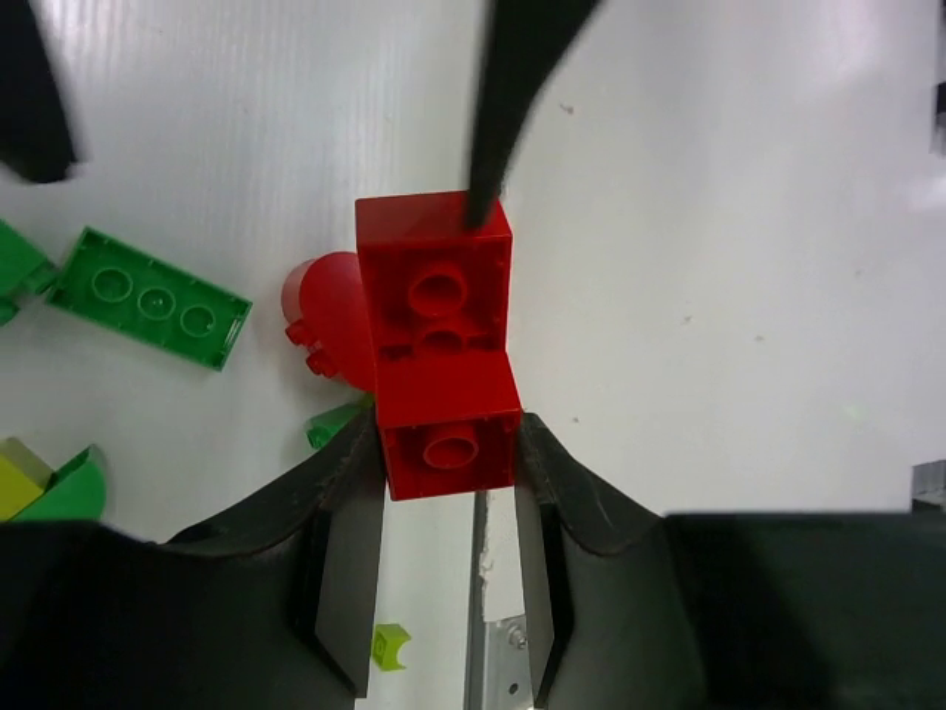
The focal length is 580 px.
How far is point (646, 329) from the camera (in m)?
0.369
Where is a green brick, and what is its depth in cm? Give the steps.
Pixel: (110, 284)
Endpoints: (133, 337), (166, 264)
Span in the image = sqrt((166 - 133)**2 + (337 - 264)**2) = 80 px
Physical span ~ 3.1 cm
Distance from the camera = focal length * physical span / span in the image = 580 * 3.1 / 80 = 22.5 cm
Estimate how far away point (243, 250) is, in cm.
24.7
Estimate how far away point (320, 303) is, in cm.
23.5
